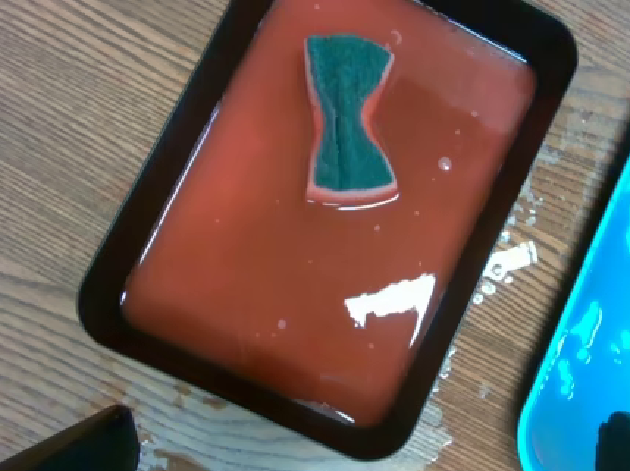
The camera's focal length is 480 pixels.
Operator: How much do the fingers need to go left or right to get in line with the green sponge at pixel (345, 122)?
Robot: Maybe 13 mm left.
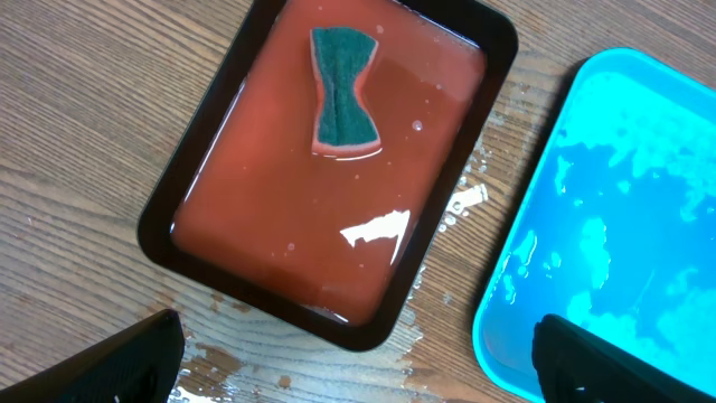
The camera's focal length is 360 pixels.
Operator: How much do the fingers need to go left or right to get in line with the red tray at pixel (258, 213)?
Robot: Maybe 77 mm left.
